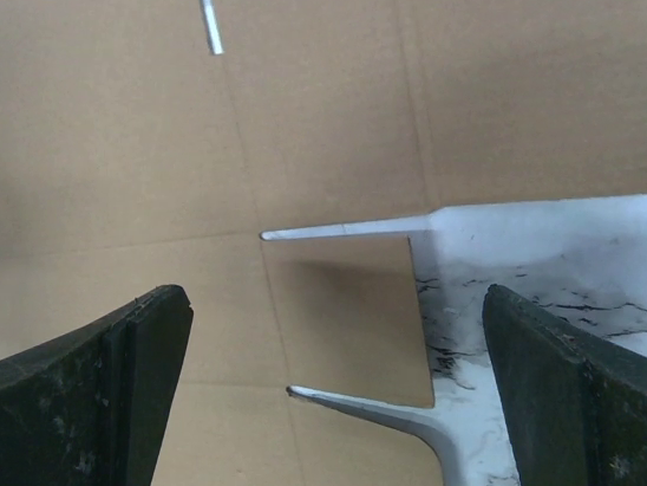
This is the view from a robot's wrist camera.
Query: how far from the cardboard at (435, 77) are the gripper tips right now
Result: About 6.8 cm
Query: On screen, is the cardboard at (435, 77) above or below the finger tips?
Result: Above
